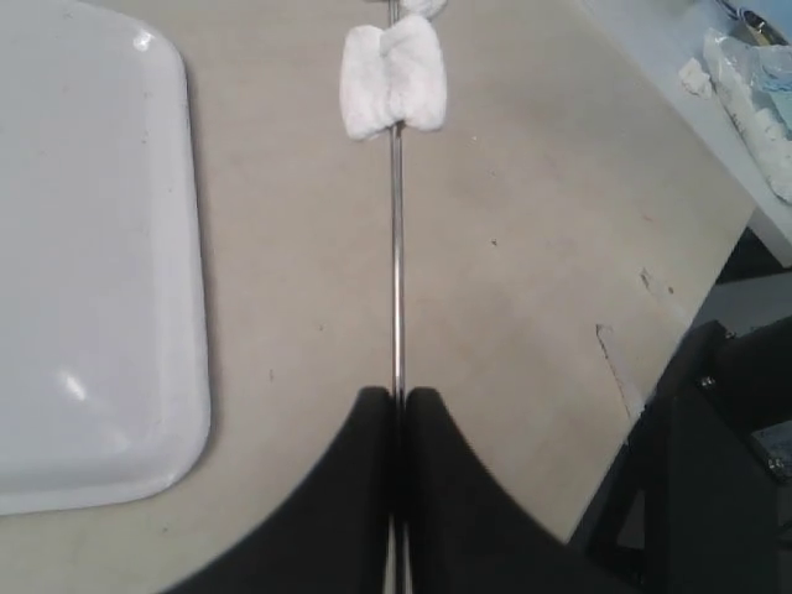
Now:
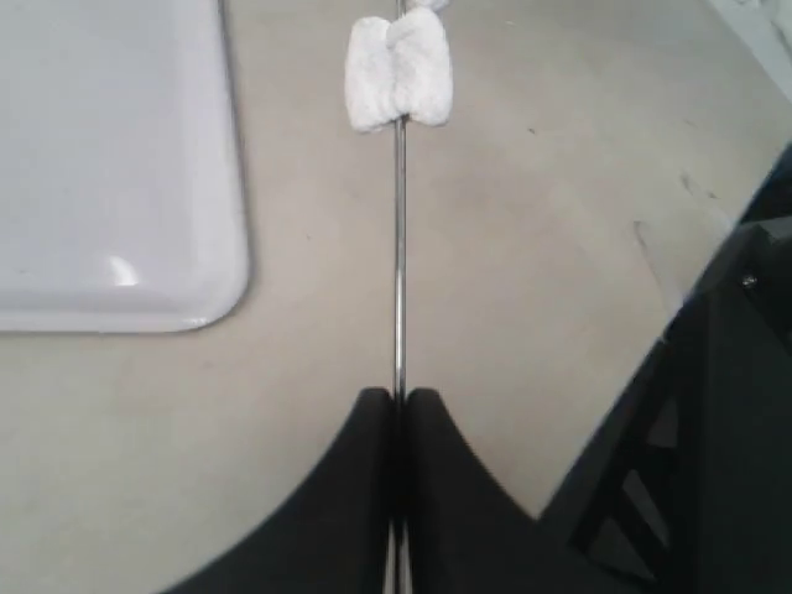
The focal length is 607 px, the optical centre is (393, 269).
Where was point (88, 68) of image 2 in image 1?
[58, 225]
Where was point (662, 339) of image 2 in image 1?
[626, 443]
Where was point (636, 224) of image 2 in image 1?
[596, 328]
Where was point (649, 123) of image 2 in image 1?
[606, 222]
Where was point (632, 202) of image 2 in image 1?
[592, 305]
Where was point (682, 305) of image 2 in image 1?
[644, 408]
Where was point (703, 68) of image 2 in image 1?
[657, 162]
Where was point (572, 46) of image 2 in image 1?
[529, 153]
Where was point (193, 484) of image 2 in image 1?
out of view
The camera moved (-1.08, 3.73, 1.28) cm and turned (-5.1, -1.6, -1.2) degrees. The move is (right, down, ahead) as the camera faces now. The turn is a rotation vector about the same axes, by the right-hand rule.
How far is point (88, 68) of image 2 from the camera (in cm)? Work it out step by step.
Match in image 1: (58, 225)
Lens distortion: small
Without the rotation = (58, 225) rotated by (5.1, 1.6, 1.2) degrees = (78, 164)
Disparity in y = 164 - 68 = 96 px
Pixels from centre = 164 - 269 = -105 px
Depth = (focal length * move down - pixels from centre * move ahead) / disparity = (607 * 3.73 - (-105) * 1.28) / 96 = (2264.11 - (-134.4)) / 96 = 2398.51 / 96 = 25.0 cm
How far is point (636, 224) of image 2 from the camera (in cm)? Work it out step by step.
Match in image 1: (596, 328)
Lens distortion: small
Without the rotation = (596, 328) rotated by (5.1, 1.6, 1.2) degrees = (613, 279)
Disparity in y = 279 - 224 = 55 px
Pixels from centre = 279 - 269 = 10 px
Depth = (focal length * move down - pixels from centre * move ahead) / disparity = (607 * 3.73 - 10 * 1.28) / 55 = (2264.11 - 12.8) / 55 = 2251.31 / 55 = 40.9 cm
